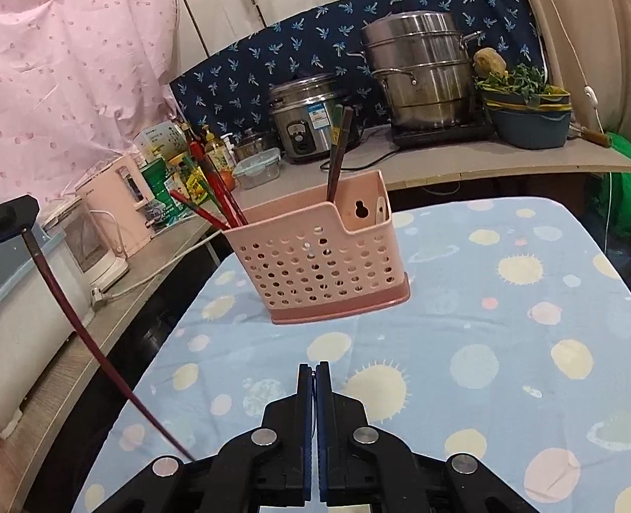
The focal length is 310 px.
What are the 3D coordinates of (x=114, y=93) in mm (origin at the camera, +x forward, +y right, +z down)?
(875, -725, -627)

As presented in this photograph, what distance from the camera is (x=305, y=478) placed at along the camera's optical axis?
0.204 feet

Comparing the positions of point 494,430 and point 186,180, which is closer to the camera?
point 494,430

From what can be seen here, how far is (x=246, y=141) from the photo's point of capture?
1.114 meters

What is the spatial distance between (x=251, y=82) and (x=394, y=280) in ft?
3.591

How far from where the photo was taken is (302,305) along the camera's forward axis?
0.388 m

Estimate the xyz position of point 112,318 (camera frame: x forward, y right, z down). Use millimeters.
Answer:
(465, -357, 98)

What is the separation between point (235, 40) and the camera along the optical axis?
1084 millimetres

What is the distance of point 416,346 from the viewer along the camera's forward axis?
301 mm

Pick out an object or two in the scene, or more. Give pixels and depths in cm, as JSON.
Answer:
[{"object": "blue planet-print tablecloth", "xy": [541, 361], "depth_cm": 22.5}, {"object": "pink perforated plastic utensil basket", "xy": [317, 264], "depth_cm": 35.5}]

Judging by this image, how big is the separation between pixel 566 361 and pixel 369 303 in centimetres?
23.5

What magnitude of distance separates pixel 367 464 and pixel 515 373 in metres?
0.239

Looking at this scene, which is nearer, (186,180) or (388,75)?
(388,75)

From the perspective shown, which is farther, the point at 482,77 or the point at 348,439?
the point at 482,77

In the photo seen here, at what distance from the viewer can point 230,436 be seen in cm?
27.8

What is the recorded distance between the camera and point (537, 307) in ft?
0.906

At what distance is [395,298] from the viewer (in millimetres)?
367

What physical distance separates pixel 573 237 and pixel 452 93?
1.641ft
